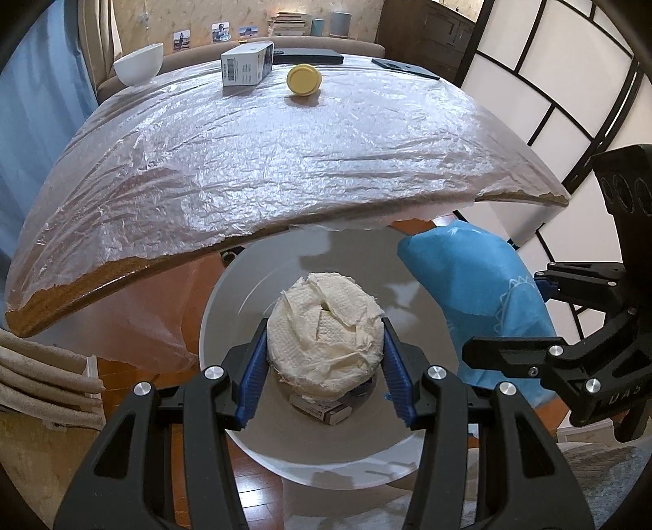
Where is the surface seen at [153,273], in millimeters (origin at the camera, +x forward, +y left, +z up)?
(118, 96, -4)

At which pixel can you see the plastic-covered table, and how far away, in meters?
(265,162), 0.163 meters

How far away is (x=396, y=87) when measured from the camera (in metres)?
0.292

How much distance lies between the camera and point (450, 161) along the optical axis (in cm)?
19.7

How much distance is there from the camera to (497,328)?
0.088 metres

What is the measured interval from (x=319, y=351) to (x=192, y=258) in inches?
3.39

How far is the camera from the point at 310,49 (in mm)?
326

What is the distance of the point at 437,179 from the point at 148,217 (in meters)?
0.212

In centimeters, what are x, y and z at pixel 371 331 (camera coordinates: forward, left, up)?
(9.9, -1.9, -2.7)

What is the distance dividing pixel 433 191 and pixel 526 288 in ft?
0.355

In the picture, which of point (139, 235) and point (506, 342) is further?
point (139, 235)

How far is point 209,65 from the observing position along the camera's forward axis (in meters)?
0.299

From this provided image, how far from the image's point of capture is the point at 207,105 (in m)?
0.208

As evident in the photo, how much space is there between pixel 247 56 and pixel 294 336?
30.9 cm

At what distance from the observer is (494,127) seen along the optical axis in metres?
0.292

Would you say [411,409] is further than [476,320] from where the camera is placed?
No

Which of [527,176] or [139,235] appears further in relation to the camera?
[527,176]

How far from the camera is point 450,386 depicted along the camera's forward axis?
2.41 inches

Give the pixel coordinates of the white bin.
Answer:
[228, 326]
